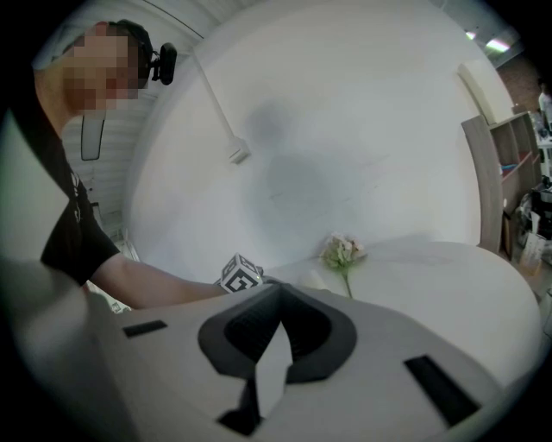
1. distance from the surface at 376,173 to the surface at 330,238?
300 mm
2. depth of the surface at 372,143
383 mm
3. Between the surface at 183,177 and the surface at 313,141, what's the distance?
813 mm
4. From this vantage point, how far off is the surface at 183,177?
726 mm
5. What is the distance between the surface at 215,276 and the surface at 372,143, measured point to point?
1155 mm
6. How far back from the lens is the surface at 376,173?
404 mm
7. Estimate how far from the lens the surface at 330,238 is.
465 mm
8. How far off is the surface at 215,276 from whoever took this picture?
837 mm
